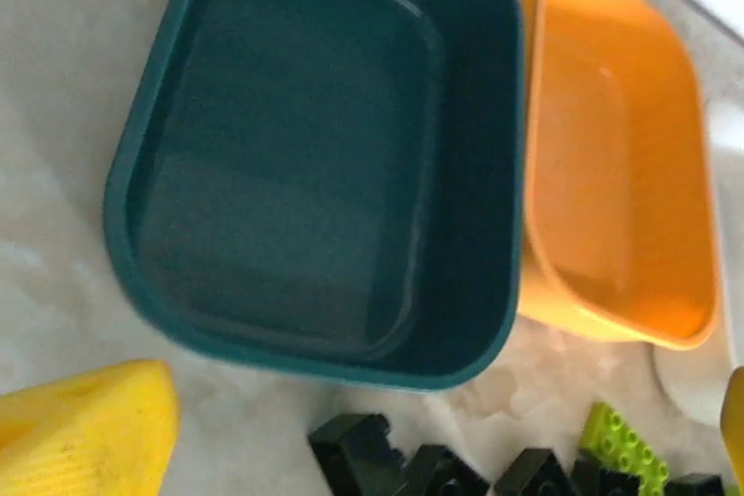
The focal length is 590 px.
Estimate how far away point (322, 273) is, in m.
0.272
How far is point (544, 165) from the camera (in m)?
0.390
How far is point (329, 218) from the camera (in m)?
0.283
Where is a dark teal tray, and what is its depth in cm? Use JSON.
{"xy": [314, 184], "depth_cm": 28.4}
